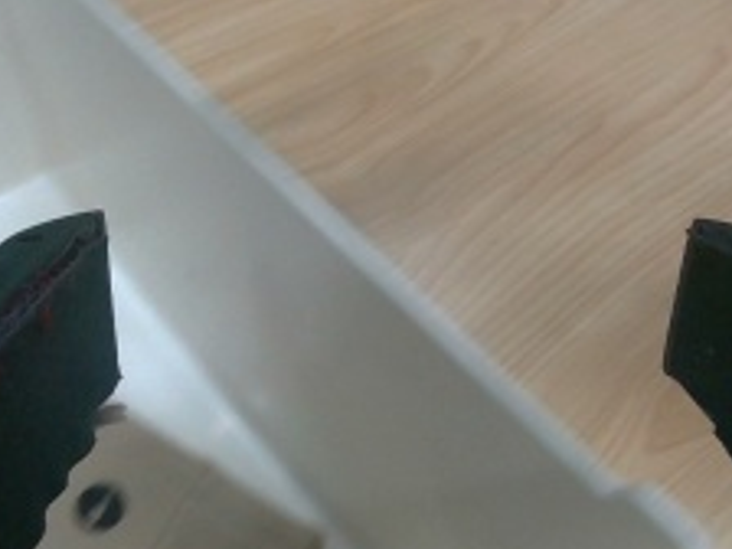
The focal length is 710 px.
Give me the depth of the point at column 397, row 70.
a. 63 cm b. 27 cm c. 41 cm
c
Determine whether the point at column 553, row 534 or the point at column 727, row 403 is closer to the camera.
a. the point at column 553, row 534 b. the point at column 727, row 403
b
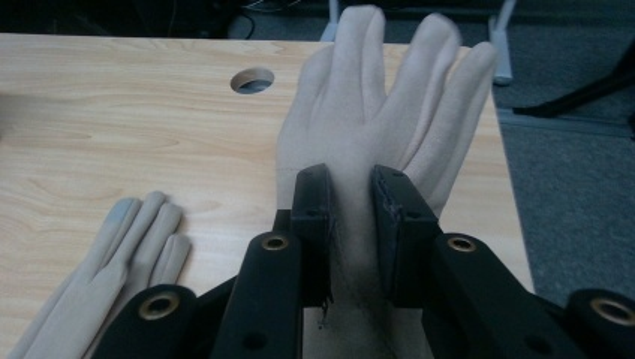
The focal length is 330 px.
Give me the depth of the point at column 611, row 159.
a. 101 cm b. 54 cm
a
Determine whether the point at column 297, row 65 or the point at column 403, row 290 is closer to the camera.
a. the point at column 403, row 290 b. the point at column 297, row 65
a
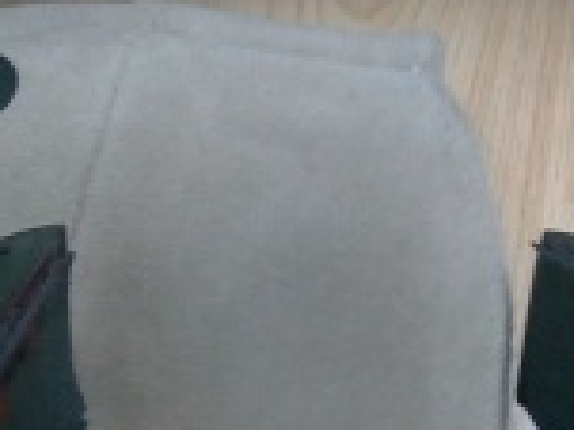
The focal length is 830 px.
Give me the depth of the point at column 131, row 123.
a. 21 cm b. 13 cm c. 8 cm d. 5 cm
b
